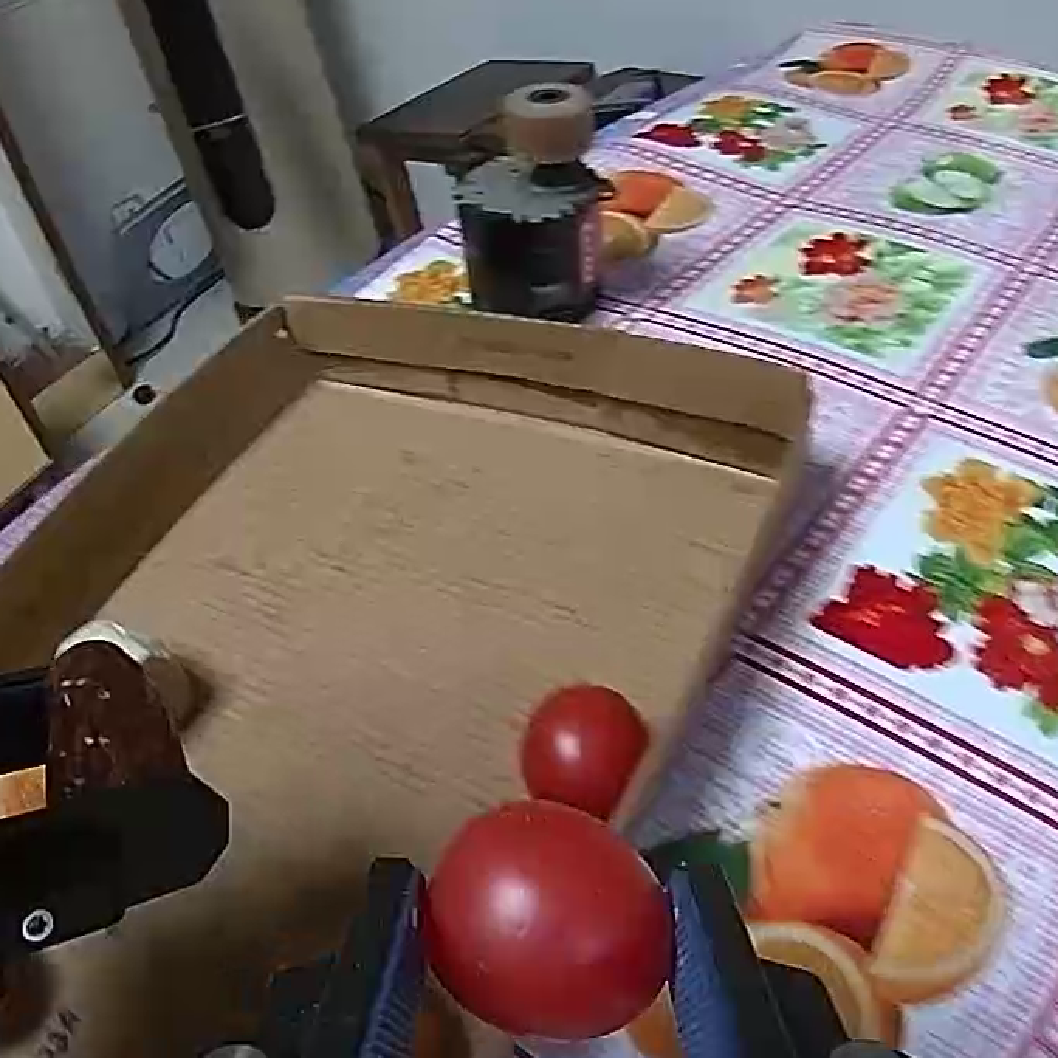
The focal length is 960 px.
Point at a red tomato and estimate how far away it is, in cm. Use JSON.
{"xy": [544, 914], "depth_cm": 10.6}
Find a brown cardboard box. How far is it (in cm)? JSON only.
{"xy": [389, 522], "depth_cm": 29.6}
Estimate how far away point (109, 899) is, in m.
0.12
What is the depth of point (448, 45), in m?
1.65
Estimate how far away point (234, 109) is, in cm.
158.9
